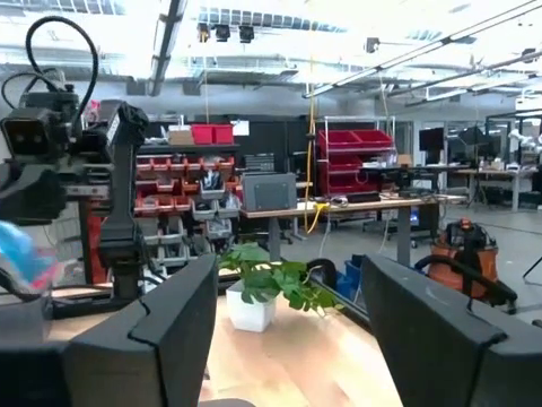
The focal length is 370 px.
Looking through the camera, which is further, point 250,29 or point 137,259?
point 250,29

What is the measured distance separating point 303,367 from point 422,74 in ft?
18.149

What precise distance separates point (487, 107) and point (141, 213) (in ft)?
17.546

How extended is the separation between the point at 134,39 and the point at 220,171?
8.592ft

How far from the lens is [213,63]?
185.10 inches

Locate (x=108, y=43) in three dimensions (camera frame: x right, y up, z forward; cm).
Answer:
(-187.3, 184.5, 412.3)

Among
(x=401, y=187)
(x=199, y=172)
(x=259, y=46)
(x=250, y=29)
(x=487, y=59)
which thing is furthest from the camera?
(x=487, y=59)

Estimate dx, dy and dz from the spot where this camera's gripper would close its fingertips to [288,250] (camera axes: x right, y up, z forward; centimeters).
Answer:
(16.7, -45.7, 362.3)

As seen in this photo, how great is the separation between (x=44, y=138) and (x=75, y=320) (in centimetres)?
38.5

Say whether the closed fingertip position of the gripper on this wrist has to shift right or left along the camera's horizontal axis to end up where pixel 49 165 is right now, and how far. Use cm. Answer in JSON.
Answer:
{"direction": "left", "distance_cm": 23.8}

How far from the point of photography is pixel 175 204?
2.292m

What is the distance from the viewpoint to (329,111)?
530.9cm

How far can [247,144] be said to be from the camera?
4844mm

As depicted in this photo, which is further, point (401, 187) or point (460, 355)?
point (401, 187)

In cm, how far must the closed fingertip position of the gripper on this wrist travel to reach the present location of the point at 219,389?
38.8

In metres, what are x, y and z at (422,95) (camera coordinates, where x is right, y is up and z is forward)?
(2.194, 1.563, 5.381)

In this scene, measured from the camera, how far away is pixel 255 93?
5.097m

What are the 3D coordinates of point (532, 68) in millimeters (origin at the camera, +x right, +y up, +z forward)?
(3563, 1843, 5111)

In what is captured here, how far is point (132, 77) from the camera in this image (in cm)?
464.5

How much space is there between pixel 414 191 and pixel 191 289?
343.3cm

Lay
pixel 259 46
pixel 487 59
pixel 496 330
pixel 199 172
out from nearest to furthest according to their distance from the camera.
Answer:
pixel 496 330
pixel 199 172
pixel 259 46
pixel 487 59

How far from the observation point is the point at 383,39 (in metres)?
4.214

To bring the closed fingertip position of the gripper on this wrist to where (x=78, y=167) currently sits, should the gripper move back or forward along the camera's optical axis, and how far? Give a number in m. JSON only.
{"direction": "forward", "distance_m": 0.289}

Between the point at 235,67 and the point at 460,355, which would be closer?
the point at 460,355

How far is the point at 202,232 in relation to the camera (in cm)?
244.3

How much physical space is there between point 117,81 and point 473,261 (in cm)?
449.5

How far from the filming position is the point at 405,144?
531.4cm
